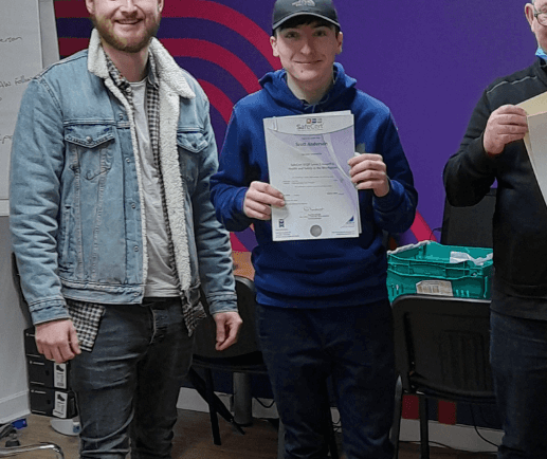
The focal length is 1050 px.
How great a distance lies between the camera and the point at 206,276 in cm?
277

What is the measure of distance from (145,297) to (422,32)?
6.98ft

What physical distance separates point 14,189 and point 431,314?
1.44m

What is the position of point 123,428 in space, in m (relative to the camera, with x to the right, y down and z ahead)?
(-0.36, 0.48, 2.55)

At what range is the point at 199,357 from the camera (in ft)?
13.1

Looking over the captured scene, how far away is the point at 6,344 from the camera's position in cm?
489

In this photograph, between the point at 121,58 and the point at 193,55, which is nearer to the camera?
the point at 121,58

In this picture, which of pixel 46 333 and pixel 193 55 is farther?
pixel 193 55

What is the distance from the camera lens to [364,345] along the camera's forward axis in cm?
263

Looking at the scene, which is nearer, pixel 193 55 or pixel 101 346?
pixel 101 346

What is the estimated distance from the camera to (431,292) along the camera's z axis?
354cm

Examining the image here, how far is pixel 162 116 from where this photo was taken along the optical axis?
8.47 feet

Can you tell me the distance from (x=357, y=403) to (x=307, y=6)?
0.99m

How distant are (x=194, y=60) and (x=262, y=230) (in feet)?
7.42

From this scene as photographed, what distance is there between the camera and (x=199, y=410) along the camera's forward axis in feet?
15.8

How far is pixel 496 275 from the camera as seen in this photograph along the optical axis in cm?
285

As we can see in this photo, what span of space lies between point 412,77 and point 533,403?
71.1 inches

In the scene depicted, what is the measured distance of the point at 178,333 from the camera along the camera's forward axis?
8.63 ft

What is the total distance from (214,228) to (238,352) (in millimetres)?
1204

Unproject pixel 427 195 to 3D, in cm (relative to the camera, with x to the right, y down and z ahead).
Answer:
(63, -14, 429)

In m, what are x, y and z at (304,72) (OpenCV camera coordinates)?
(0.07, -0.37, 2.54)
